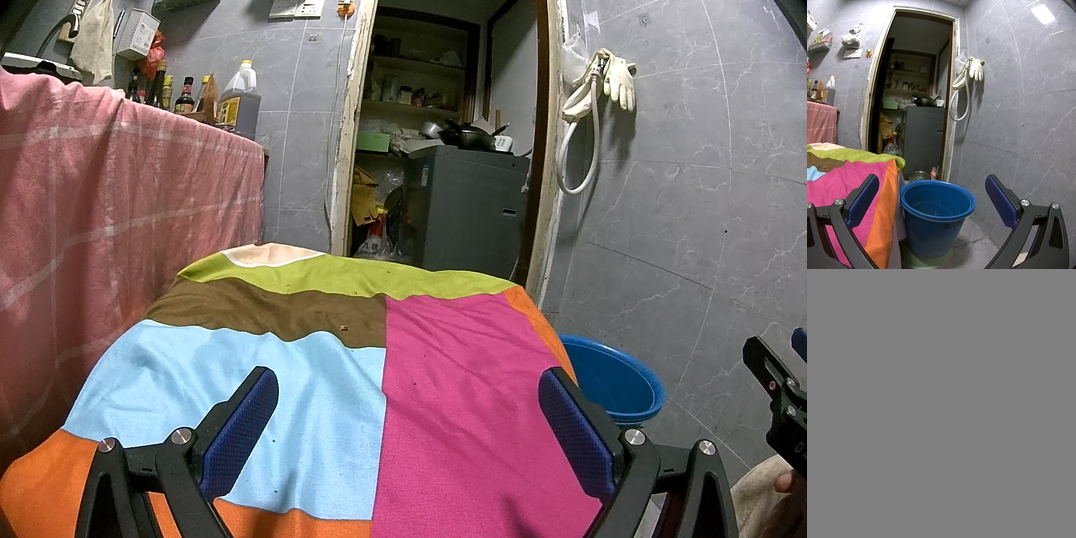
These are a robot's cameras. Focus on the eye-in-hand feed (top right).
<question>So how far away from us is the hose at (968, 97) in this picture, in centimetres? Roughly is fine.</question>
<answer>95 centimetres.</answer>
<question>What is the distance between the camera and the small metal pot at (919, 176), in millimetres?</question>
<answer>1266 millimetres, roughly.</answer>
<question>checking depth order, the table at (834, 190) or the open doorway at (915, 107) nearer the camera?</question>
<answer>That's the table.</answer>
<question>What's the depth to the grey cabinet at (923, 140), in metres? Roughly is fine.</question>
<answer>1.38 metres from the camera.</answer>
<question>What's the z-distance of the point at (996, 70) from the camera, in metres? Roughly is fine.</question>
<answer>0.71 metres from the camera.</answer>
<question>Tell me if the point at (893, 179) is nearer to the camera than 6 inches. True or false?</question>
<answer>False</answer>
